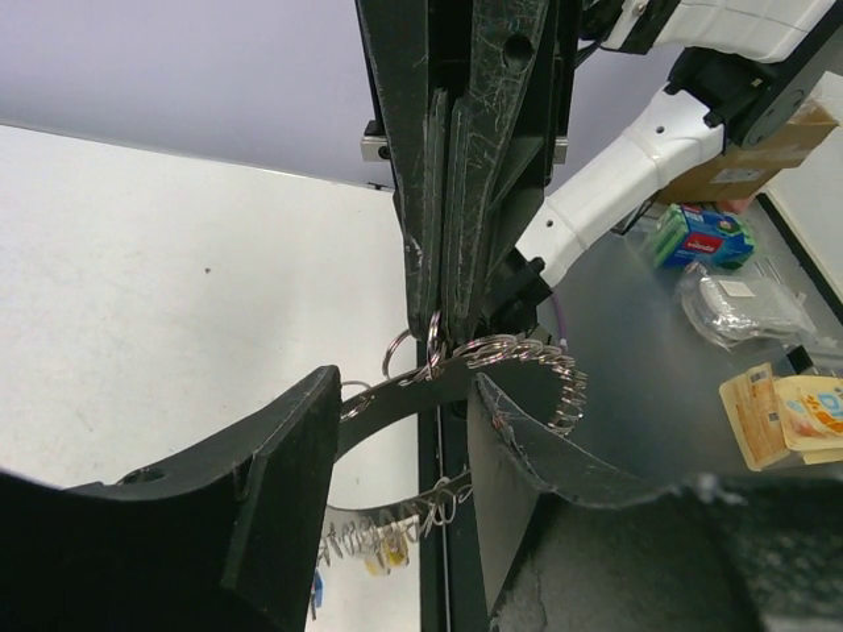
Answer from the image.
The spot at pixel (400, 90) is 0.39 meters above the table.
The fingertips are 0.34 meters off the table.
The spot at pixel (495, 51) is 0.41 meters above the table.
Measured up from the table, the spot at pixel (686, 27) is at 0.37 meters.
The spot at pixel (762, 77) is 0.33 meters above the table.
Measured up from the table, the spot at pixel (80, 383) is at 0.00 meters.
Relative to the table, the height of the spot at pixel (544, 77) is 0.40 meters.
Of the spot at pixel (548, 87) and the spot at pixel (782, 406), the spot at pixel (782, 406) is lower.
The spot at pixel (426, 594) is 0.00 meters above the table.
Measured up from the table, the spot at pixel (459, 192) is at 0.38 meters.
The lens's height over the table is 0.46 meters.
